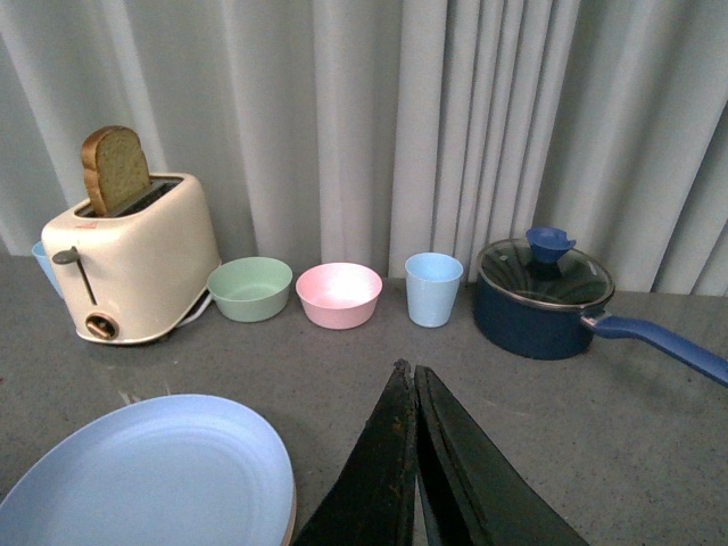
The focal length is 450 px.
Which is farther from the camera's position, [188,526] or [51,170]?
[51,170]

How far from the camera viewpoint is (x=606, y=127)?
0.580 meters

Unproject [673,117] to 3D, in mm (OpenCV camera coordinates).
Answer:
(398, -207, 576)

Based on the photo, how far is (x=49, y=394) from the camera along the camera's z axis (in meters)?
0.506

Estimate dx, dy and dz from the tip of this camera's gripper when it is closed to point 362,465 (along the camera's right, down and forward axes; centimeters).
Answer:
(-0.8, 0.6, -3.2)

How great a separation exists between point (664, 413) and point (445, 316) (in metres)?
0.268

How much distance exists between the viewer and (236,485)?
395 millimetres

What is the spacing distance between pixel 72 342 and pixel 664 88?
0.825 meters

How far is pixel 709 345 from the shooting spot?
0.593 m

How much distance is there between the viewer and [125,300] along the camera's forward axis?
1.719 feet

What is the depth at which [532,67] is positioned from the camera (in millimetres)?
541

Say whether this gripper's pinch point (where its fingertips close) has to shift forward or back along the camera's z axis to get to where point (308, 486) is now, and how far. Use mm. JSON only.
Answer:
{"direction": "forward", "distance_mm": 313}

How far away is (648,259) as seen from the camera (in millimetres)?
669

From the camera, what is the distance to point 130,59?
1.887 ft

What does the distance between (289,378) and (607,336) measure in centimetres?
36.6

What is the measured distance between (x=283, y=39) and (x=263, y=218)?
9.79 inches

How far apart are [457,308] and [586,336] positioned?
6.81 inches

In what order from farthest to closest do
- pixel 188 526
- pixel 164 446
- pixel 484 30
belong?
pixel 484 30 → pixel 164 446 → pixel 188 526

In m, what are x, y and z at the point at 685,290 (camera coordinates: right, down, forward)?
(0.497, 0.019, 0.695)

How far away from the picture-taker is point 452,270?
622 millimetres

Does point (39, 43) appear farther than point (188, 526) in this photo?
Yes

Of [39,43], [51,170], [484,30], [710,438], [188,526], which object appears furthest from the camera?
[51,170]

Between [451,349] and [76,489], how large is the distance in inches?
16.32

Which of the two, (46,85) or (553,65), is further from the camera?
(46,85)

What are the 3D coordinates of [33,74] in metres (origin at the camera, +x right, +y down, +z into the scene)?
(-0.433, -0.268, 0.588)

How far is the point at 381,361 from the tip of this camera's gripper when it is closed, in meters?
0.465

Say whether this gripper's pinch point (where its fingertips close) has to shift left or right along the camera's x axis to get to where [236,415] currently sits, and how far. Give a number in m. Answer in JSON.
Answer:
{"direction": "left", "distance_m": 0.131}
